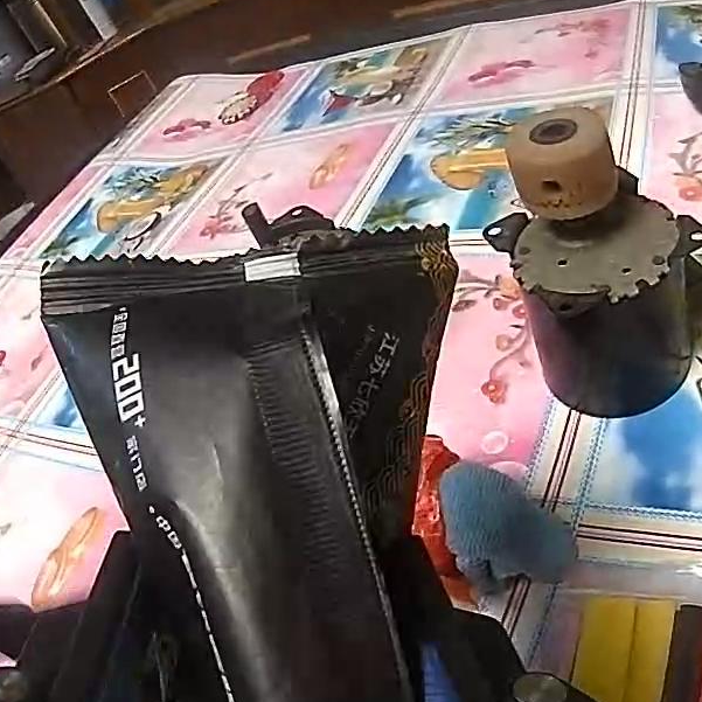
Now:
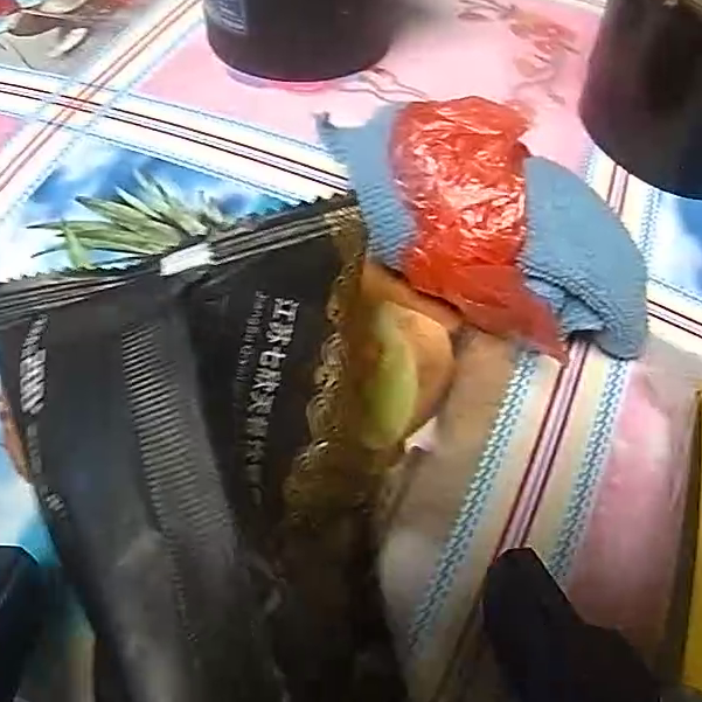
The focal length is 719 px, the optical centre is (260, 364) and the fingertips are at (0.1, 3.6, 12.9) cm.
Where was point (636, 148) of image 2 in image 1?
[581, 392]
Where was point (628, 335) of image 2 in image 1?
[547, 570]
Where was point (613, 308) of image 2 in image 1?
[522, 559]
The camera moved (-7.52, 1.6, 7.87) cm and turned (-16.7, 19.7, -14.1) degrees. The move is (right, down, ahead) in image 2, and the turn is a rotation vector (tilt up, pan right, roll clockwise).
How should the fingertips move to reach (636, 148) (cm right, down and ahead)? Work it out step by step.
In image 1: (581, 392)
Lens distortion: too large to triangulate
Estimated depth ≈ 17.3 cm
Right of the camera ≈ 10.4 cm
Down from the camera ≈ -6.0 cm
From the fingertips = (right, down, depth) - fingertips = (10.4, -6.0, 17.3) - (0.1, 3.6, 12.9) = (10.3, -9.6, 4.4) cm
Between the fingers? no
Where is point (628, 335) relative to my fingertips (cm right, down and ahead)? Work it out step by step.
In image 1: (547, 570)
Lens distortion: large, but it mostly cancels out here
Corrected for the turn = (547, 570) rotated by (16.7, -19.7, 14.1) degrees = (253, 377)
Parallax in x = 253 - 628 = -375 px
Pixels from centre = 253 - 260 = -7 px
Depth = (focal length × move right - pixels from centre × move ahead) / parallax = (719 × (-7.52) - (-7) × 7.87) / (-375) = (-5406.88 - (-55.09)) / (-375) = -5351.79 / (-375) = 14.3 cm
Right of the camera ≈ 8.1 cm
Down from the camera ≈ -0.6 cm
From the fingertips = (right, down, depth) - fingertips = (8.1, -0.6, 14.3) - (0.1, 3.6, 12.9) = (8.0, -4.2, 1.4) cm
Between the fingers? no
